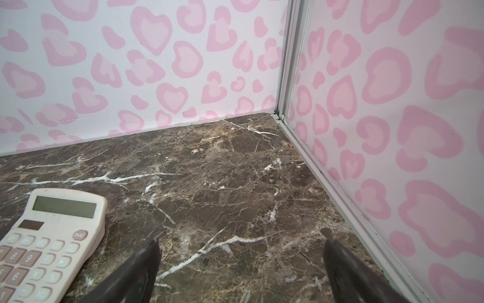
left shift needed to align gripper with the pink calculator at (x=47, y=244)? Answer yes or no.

yes

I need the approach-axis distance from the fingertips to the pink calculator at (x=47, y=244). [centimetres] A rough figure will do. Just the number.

8

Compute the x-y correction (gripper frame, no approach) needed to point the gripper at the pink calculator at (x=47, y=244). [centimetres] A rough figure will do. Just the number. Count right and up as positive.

-24, -10

